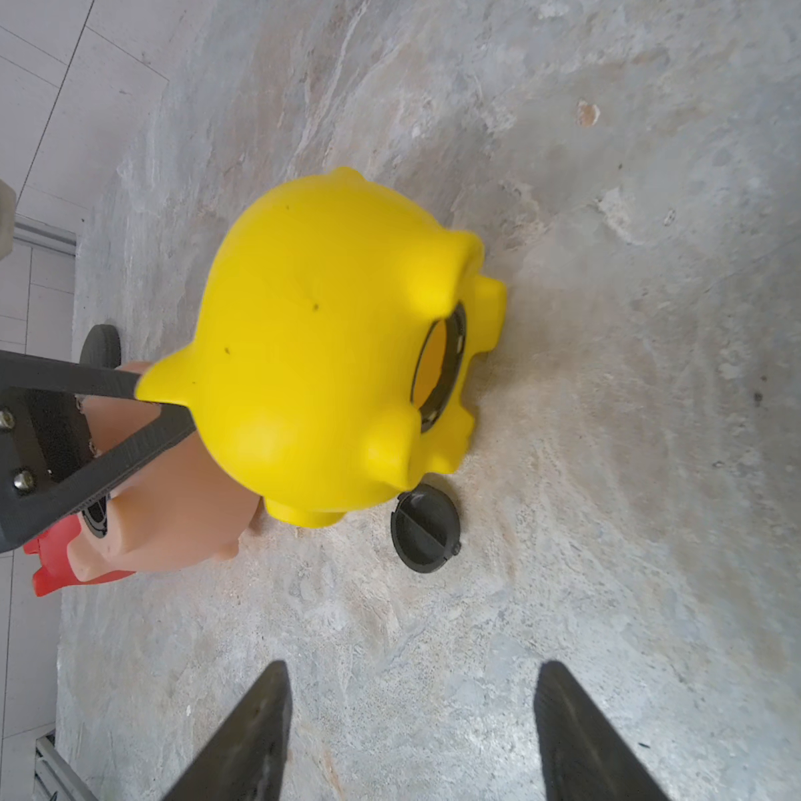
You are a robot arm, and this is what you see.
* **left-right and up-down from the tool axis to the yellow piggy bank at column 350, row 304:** left 18 mm, up 60 mm
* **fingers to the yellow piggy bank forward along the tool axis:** 60 mm
